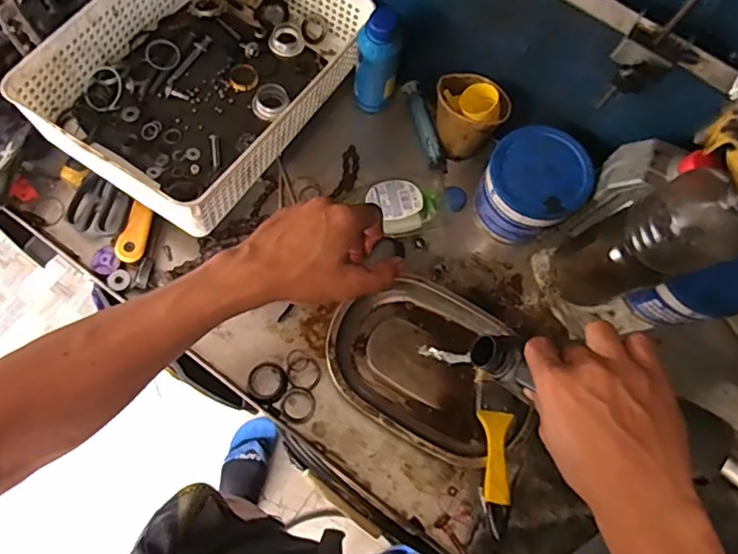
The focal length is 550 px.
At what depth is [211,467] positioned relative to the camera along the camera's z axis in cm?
131.3

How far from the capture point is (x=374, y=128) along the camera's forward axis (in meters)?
0.69

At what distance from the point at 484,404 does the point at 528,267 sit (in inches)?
6.63

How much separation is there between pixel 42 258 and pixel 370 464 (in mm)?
1057

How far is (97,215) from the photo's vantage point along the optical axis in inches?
23.45

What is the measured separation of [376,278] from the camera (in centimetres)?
43.9

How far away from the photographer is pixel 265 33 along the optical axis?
64.9 centimetres

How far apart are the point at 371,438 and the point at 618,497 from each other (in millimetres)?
267

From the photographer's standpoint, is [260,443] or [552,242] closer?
[552,242]

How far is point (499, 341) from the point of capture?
0.50 meters

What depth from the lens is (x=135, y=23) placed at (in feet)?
2.01

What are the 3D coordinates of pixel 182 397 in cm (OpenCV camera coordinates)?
(-43.0, 27.5, 127.2)

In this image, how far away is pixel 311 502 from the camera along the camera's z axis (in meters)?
1.34

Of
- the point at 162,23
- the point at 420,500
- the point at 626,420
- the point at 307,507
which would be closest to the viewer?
the point at 626,420

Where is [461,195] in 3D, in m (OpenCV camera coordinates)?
(0.108, -0.096, 0.648)

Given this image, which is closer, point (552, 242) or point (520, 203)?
point (520, 203)

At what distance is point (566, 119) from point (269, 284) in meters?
0.38

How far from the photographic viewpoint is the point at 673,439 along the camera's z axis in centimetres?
36.1

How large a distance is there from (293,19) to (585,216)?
0.41 meters

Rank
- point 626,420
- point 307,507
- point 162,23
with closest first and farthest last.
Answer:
1. point 626,420
2. point 162,23
3. point 307,507

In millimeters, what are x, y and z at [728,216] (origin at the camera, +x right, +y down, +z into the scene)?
(264, -45, 417)

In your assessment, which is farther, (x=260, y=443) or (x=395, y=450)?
(x=260, y=443)

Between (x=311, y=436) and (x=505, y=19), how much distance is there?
1.497ft
